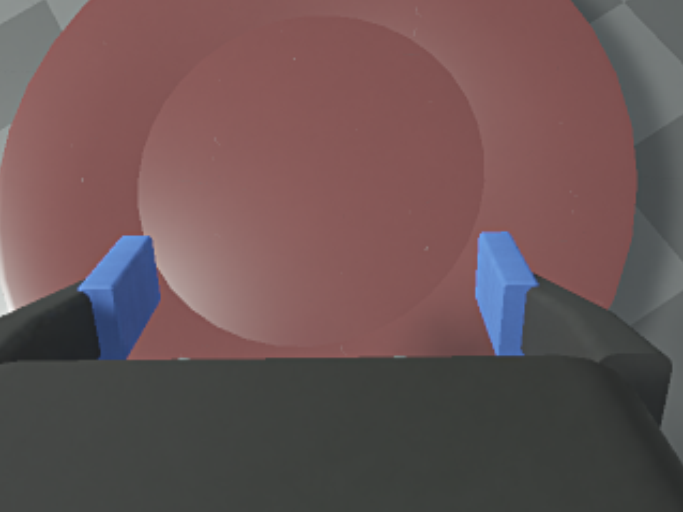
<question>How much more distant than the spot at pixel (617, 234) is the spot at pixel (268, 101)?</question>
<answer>0.05 m</answer>
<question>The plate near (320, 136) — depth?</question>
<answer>0.25 m</answer>
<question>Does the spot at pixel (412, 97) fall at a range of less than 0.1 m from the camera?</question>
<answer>nope</answer>
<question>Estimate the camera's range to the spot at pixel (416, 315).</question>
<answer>0.23 m</answer>
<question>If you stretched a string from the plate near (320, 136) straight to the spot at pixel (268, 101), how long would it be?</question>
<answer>0.03 m</answer>
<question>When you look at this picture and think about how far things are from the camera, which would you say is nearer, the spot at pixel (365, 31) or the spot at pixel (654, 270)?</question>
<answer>the spot at pixel (654, 270)</answer>
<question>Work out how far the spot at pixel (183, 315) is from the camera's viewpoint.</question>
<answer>0.25 m</answer>
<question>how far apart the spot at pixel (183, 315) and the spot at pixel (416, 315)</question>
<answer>0.09 m</answer>
